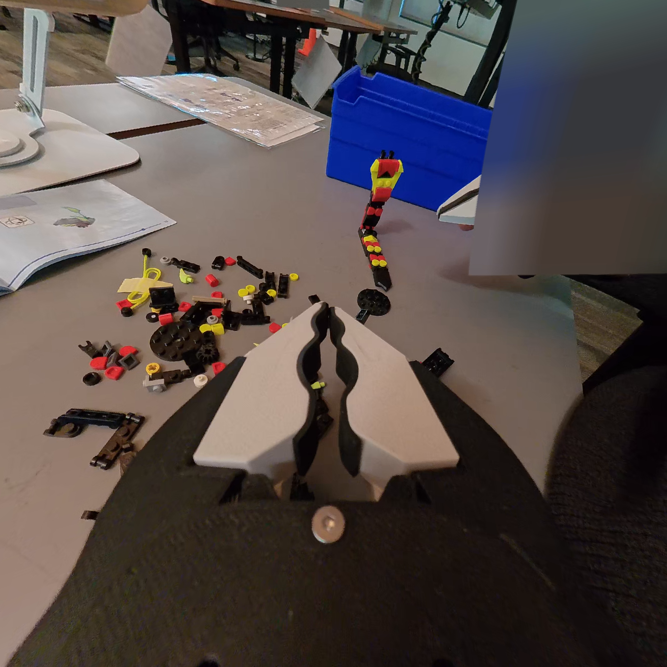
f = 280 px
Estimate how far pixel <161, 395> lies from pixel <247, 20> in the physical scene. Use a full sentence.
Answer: distance from pixel <247, 20> to pixel <161, 395> is roughly 269.8 cm
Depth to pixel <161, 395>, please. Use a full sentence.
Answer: From the viewpoint of this photo, pixel <161, 395> is 17.1 cm away.
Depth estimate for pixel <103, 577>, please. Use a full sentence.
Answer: The camera sees pixel <103, 577> at a depth of 4.7 cm.
